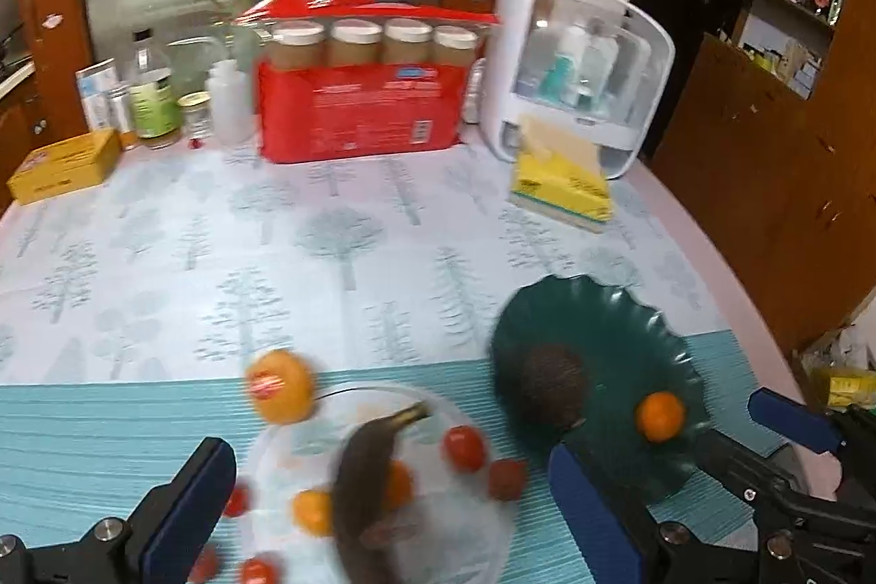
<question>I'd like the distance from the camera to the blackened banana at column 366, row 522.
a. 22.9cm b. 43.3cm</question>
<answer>a. 22.9cm</answer>
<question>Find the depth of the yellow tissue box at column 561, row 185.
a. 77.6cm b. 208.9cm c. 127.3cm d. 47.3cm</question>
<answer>d. 47.3cm</answer>
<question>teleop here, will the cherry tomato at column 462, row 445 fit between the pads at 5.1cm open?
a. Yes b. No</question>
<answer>a. Yes</answer>
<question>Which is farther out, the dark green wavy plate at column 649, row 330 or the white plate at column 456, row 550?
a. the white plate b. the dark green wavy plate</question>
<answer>b. the dark green wavy plate</answer>
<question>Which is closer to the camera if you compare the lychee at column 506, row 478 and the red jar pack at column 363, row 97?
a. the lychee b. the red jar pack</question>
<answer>a. the lychee</answer>
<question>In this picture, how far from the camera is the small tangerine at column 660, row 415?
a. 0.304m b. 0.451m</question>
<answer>a. 0.304m</answer>
